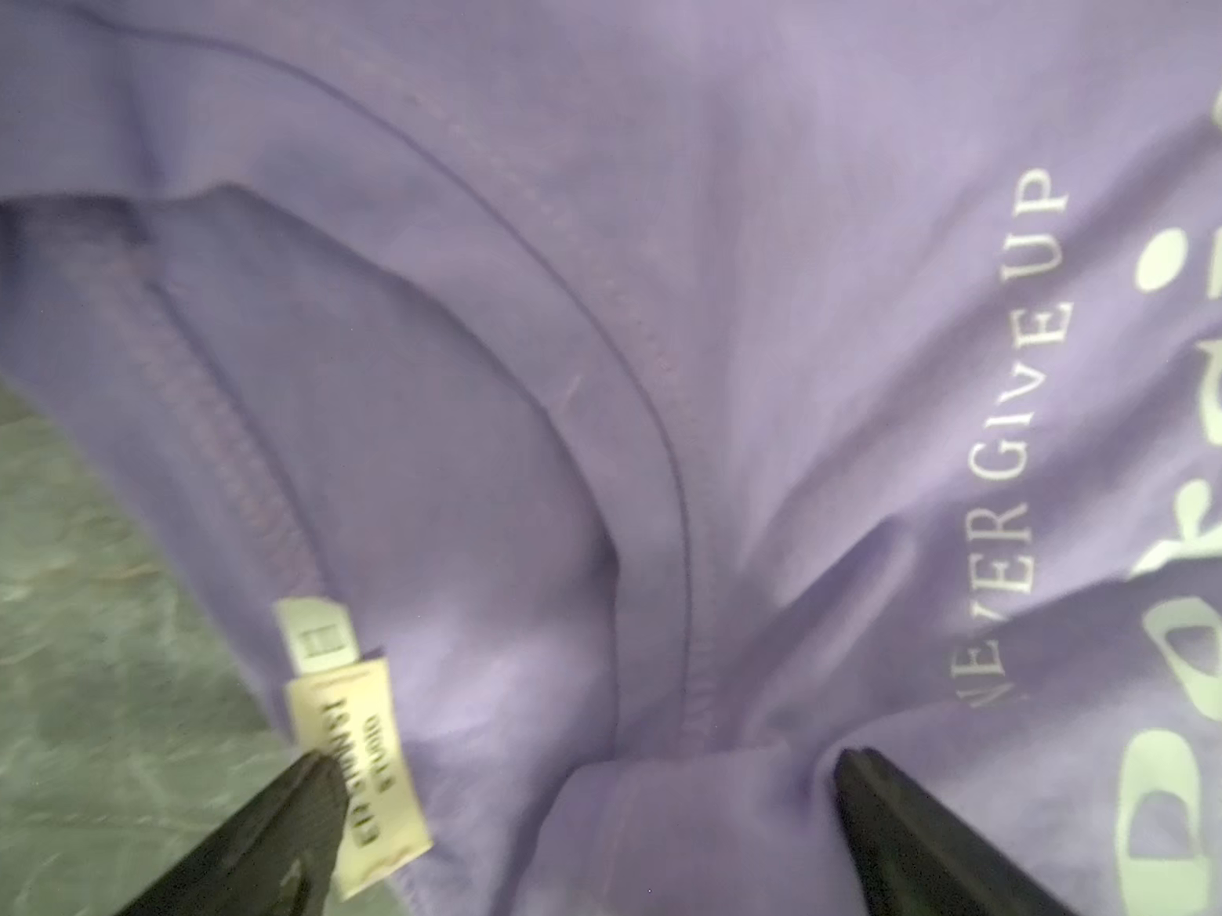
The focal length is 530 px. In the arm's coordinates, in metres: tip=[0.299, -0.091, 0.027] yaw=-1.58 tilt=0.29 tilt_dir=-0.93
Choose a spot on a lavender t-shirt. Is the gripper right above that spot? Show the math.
Lavender t-shirt: pixel (760, 360)
Going straight down, the gripper lands at: (572, 722)
Error right in the picture ≈ 0.036 m
Error up in the picture ≈ 0.066 m
Picture right, in the arm's axes = (cos(yaw), sin(yaw)) = (cos(-1.58), sin(-1.58)) = (-0.009, -1.000)
Picture up, in the arm's axes = (-sin(yaw), cos(yaw)) = (1.000, -0.009)
Move = error right · picture right + error up · picture up = 0.036 · (-0.009, -1.000) + 0.066 · (1.000, -0.009) = (0.066, -0.037) m
Target = tip + move = (0.299, -0.091) + (0.066, -0.037) = (0.365, -0.128) m
Length of the move = √(0.066² + (-0.037)²) = 0.076 m
Lined up (within 0.02 m)? 0.076 ≥ 0.02, so no
